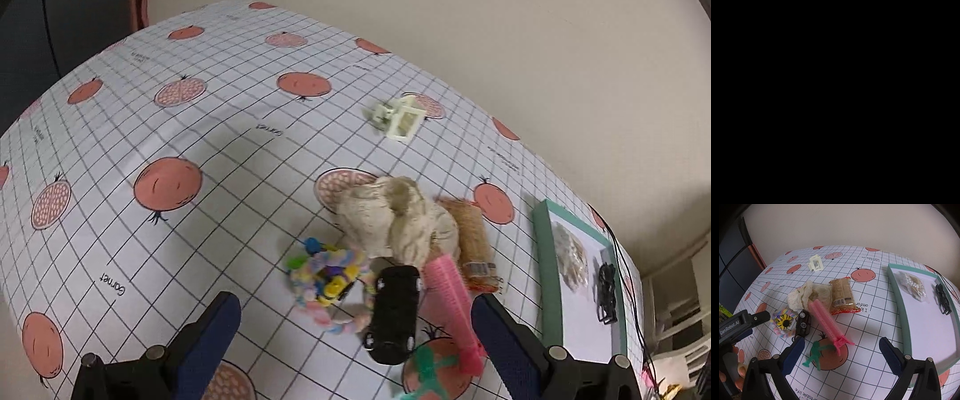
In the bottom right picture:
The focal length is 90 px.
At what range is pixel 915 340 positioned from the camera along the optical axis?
13.0 cm

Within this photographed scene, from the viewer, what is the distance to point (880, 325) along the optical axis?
0.161 metres

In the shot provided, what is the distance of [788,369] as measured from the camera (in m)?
0.061

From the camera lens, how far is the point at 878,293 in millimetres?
200

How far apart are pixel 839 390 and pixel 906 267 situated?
341 mm

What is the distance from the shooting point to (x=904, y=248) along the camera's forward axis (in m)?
0.273

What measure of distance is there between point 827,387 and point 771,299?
0.999 feet

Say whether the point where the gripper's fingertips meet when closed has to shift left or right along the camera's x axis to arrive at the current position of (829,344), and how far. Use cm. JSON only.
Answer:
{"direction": "left", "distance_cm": 2.1}

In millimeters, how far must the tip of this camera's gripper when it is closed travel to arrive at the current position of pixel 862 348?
47

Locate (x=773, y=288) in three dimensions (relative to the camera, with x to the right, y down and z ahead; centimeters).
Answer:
(-26.5, -8.5, 28.2)

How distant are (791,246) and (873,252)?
0.603 metres

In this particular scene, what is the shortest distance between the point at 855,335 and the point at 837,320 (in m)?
0.047

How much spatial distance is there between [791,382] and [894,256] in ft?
1.645

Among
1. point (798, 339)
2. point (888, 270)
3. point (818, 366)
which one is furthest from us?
point (888, 270)

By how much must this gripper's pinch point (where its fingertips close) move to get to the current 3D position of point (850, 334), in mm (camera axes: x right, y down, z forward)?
(16, 5, 33)

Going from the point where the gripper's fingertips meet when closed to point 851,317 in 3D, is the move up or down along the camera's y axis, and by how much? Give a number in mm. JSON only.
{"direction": "up", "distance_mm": 22}

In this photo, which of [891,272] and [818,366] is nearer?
[818,366]

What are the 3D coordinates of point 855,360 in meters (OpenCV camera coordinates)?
(0.023, 0.082, 0.137)

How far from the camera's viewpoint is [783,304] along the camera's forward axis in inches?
8.93

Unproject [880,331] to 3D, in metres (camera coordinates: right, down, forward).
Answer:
(0.072, 0.038, 0.156)

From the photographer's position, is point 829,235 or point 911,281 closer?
point 911,281

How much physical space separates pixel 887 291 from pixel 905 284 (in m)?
0.050

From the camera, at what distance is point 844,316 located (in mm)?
182

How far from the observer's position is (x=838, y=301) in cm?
17.3

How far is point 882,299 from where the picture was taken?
0.624 ft

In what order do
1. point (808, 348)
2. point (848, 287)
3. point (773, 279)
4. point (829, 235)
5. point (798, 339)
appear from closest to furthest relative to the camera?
point (798, 339) → point (808, 348) → point (848, 287) → point (773, 279) → point (829, 235)

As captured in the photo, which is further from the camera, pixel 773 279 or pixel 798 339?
pixel 773 279
